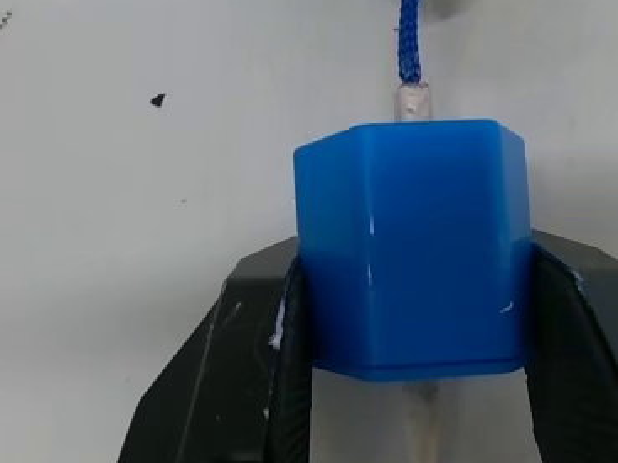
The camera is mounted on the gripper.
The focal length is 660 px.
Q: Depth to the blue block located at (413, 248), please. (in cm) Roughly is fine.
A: 8 cm, roughly.
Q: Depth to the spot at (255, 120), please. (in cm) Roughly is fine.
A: 11 cm, roughly.
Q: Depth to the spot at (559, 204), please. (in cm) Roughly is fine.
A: 10 cm, roughly.
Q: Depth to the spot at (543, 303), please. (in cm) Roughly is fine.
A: 8 cm, roughly.
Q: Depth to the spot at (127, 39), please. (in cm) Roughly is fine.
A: 12 cm, roughly.
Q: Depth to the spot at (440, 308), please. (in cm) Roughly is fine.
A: 8 cm, roughly.
